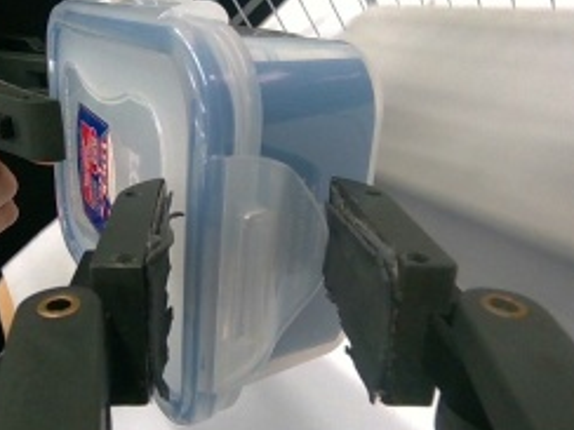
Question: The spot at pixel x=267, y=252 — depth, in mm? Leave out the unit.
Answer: 99

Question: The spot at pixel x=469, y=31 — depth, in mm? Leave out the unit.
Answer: 368

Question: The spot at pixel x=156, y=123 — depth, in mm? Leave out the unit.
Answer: 108

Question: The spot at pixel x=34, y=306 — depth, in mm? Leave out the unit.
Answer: 65

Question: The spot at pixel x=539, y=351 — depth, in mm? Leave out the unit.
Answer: 67

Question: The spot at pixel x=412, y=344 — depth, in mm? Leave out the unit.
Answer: 79

